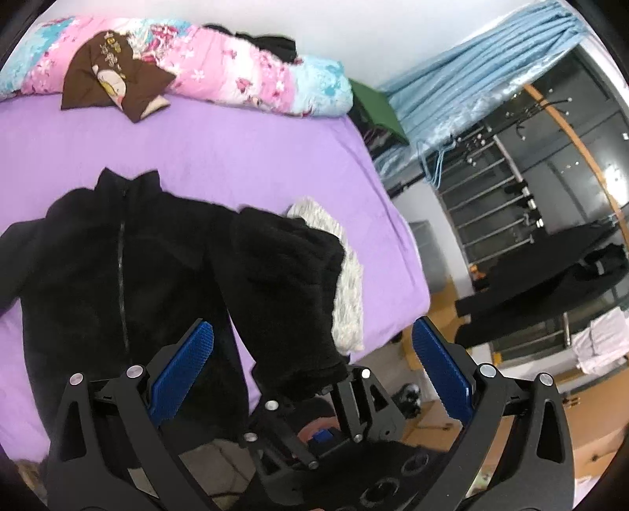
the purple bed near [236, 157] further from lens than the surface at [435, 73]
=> no
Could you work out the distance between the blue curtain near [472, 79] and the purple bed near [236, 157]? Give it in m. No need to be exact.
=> Roughly 1.39 m in a straight line.
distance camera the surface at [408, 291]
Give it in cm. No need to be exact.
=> Approximately 93 cm.
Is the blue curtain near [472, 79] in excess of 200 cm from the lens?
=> no
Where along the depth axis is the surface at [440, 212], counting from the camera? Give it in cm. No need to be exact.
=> Looks like 138 cm.
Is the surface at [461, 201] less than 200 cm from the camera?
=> yes
